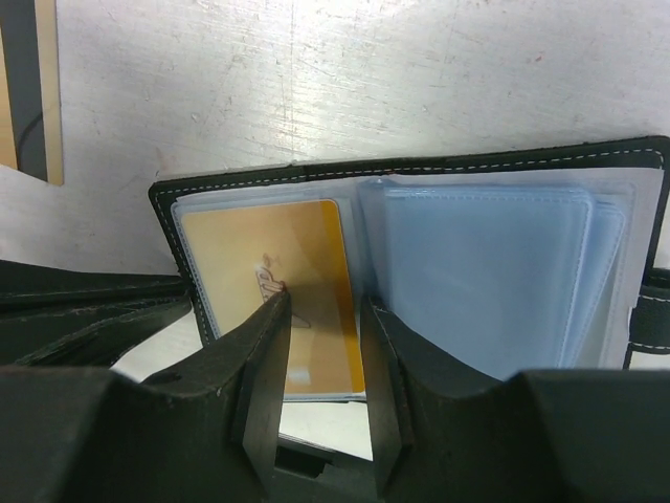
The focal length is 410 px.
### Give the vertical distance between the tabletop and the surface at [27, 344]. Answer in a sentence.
Measured up from the tabletop, the surface at [27, 344] is at 60 millimetres.

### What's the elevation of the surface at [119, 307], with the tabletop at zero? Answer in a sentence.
Relative to the tabletop, the height of the surface at [119, 307] is 32 millimetres.

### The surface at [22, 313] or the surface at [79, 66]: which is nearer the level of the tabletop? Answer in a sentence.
Of the surface at [22, 313] and the surface at [79, 66], the surface at [79, 66] is lower.

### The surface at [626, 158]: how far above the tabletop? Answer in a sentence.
Measured up from the tabletop, the surface at [626, 158] is at 0 millimetres.

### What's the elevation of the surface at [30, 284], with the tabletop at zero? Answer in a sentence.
The surface at [30, 284] is 47 millimetres above the tabletop.

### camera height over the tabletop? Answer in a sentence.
The camera is 122 millimetres above the tabletop.

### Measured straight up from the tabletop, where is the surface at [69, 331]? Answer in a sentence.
Relative to the tabletop, the height of the surface at [69, 331] is 50 millimetres.

